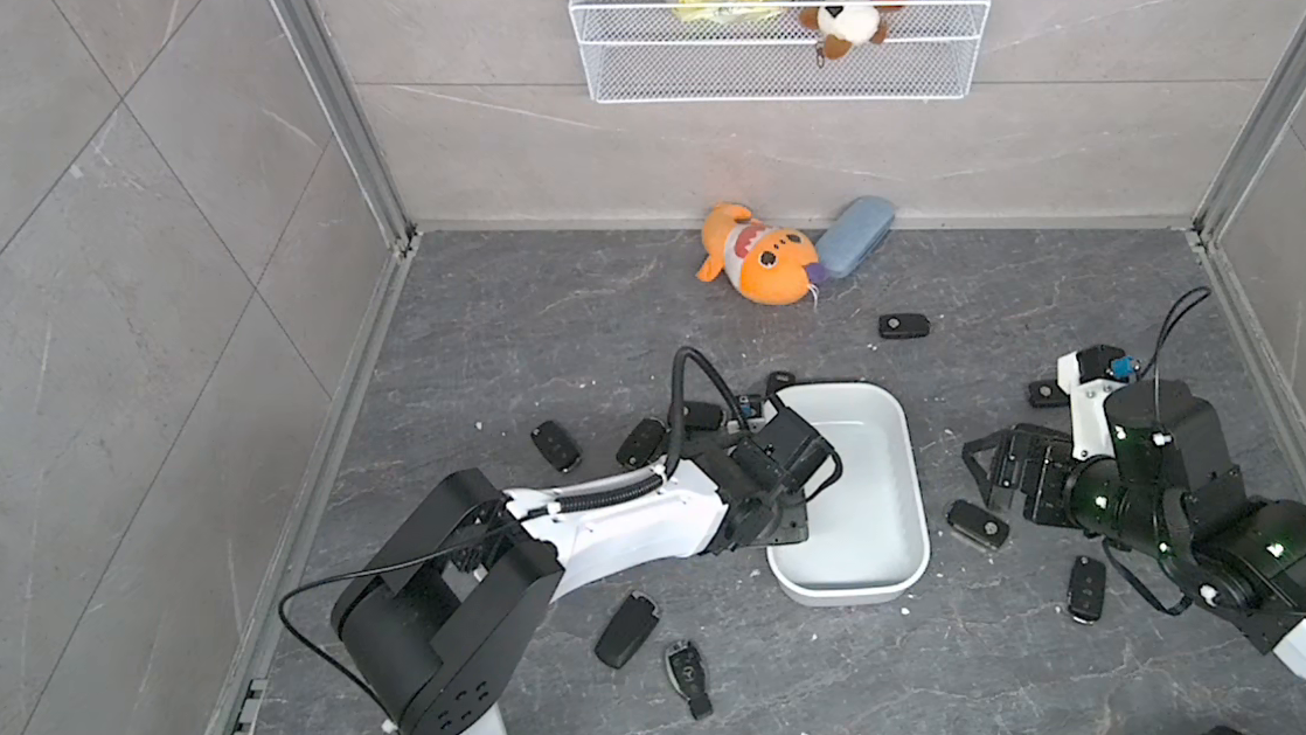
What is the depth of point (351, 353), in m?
1.163
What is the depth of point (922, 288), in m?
1.166
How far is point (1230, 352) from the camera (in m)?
1.098
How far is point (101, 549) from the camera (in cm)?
73.0
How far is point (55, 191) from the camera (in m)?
0.673
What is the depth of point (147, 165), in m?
0.777
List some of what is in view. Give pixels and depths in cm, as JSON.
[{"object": "large black key front", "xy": [630, 626], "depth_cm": 86.6}, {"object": "black silver key front", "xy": [686, 672], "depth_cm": 83.1}, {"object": "orange plush toy", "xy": [763, 263], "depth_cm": 107.4}, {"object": "blue grey pouch", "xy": [860, 228], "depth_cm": 119.7}, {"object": "brown white plush dog", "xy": [848, 15], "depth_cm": 87.2}]
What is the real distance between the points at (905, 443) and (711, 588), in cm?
25.8
